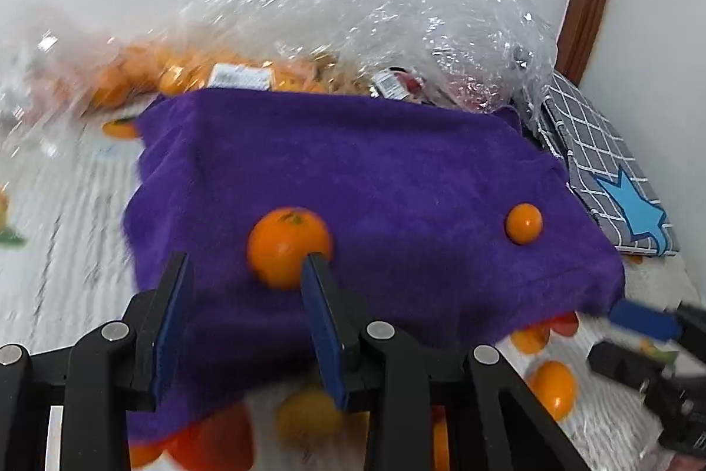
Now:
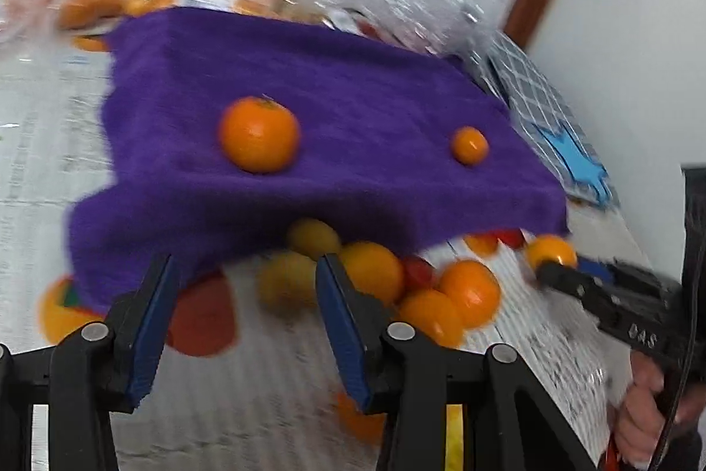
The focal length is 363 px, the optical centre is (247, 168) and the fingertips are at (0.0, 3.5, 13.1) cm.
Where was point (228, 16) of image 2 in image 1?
[265, 96]
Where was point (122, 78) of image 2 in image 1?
[146, 183]
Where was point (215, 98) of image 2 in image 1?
[244, 200]
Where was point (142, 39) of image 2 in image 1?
[170, 131]
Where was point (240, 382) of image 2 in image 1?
out of view
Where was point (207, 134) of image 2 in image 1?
[233, 249]
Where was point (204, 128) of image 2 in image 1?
[230, 240]
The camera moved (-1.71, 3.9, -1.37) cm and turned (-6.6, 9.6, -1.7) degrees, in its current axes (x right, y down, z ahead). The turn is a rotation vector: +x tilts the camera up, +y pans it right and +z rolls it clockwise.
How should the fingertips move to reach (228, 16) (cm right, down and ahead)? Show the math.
Same point in image 1: (265, 96)
Lens distortion: too large to triangulate
Depth: about 30.0 cm
Right of the camera: about -1.7 cm
Down from the camera: about -13.4 cm
Offset = (right, down, depth) - fingertips = (-1.7, -13.4, 30.0) - (0.0, 3.5, 13.1) = (-1.7, -16.9, 16.9) cm
Between the fingers? no
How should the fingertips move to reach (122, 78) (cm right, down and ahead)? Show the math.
Same point in image 1: (146, 183)
Lens distortion: too large to triangulate
Depth: about 21.2 cm
Right of the camera: about -7.8 cm
Down from the camera: about -5.6 cm
Offset = (right, down, depth) - fingertips = (-7.8, -5.6, 21.2) - (0.0, 3.5, 13.1) = (-7.8, -9.1, 8.1) cm
Between the fingers? no
